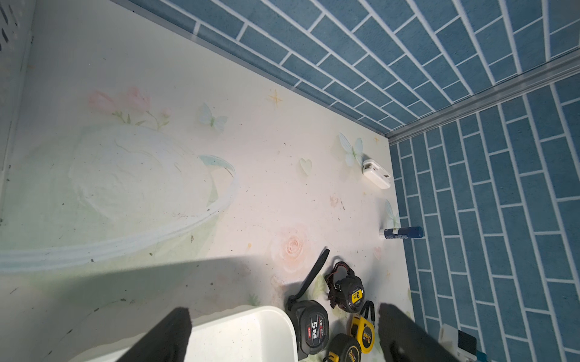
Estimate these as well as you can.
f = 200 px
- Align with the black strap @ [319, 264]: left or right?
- Right.
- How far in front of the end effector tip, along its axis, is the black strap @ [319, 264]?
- 231 millimetres.
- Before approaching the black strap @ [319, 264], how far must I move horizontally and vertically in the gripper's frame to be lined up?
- 69 millimetres right, then 204 millimetres down.
